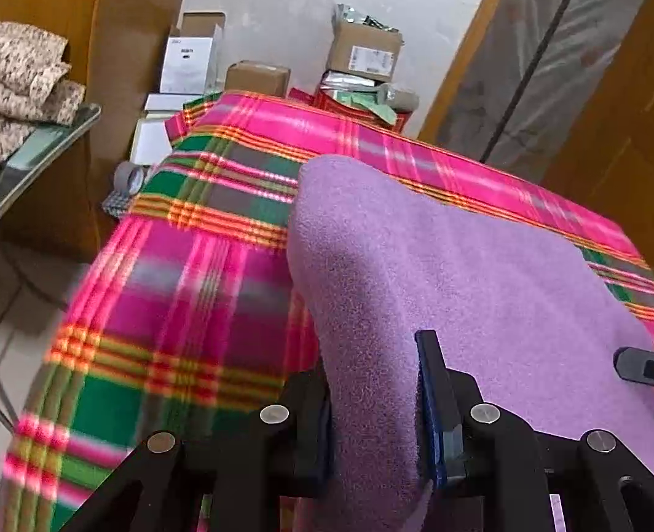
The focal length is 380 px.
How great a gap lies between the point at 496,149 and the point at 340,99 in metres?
1.019

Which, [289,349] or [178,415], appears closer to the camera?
[178,415]

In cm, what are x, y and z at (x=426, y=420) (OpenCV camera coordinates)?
(2.2, 3.6, 8.1)

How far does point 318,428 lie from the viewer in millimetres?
77

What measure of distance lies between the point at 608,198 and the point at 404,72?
97.9cm

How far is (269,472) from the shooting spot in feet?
0.216

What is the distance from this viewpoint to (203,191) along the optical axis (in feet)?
1.028

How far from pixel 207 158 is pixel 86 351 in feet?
0.723

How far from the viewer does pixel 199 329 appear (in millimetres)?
224

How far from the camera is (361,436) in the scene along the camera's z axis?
0.078 m

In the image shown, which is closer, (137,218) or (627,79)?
(137,218)

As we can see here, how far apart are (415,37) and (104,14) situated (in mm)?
951

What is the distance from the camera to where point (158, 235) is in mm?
263

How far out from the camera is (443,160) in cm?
51.6

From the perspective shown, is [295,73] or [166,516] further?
[295,73]

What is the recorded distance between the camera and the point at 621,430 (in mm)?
132

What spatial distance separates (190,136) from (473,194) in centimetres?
35.6

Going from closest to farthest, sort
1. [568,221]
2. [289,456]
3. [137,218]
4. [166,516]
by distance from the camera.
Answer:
[166,516], [289,456], [137,218], [568,221]

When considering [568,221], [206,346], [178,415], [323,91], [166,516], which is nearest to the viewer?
[166,516]

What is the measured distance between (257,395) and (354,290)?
13.3cm

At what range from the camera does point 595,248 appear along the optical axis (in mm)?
481

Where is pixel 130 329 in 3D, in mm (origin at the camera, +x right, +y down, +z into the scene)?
(-122, 39, 208)

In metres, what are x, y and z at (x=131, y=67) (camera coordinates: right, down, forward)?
(-0.558, -0.518, 0.834)
